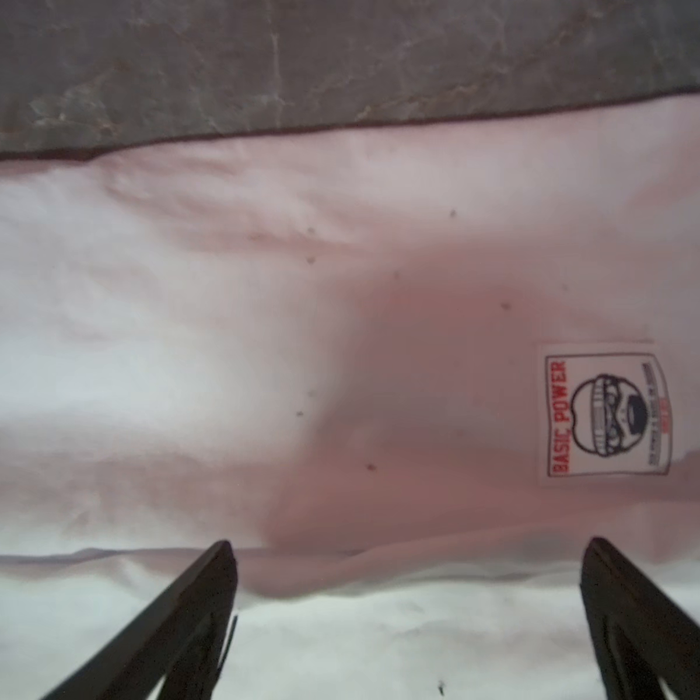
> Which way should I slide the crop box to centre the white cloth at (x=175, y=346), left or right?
Left.
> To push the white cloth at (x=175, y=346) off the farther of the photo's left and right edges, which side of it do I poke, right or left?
Left.
